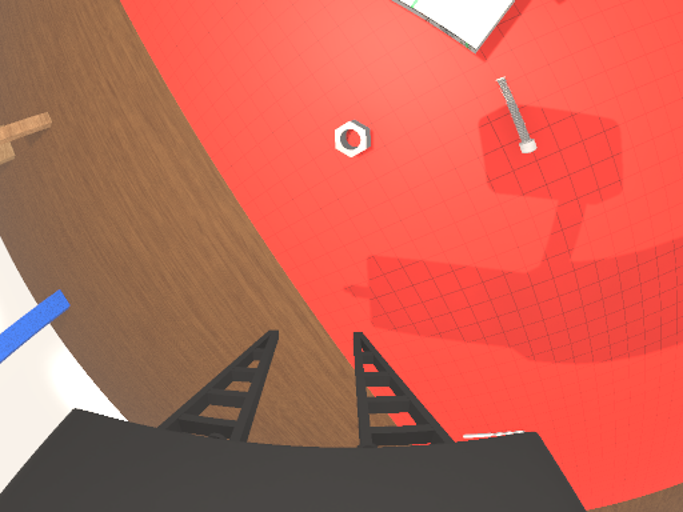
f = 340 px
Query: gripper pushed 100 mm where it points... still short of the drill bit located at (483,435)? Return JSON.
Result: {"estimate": false}
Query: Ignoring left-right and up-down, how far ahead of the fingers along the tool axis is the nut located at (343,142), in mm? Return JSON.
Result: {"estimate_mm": 34}
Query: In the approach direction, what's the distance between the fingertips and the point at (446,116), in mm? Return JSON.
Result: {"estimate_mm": 18}
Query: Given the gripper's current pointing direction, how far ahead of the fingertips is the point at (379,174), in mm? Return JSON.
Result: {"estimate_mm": 37}
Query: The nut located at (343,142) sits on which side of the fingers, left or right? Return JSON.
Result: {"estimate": "right"}
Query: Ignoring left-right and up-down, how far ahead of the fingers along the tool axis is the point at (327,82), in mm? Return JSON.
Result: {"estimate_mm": 35}
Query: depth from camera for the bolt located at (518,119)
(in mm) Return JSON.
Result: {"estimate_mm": 130}
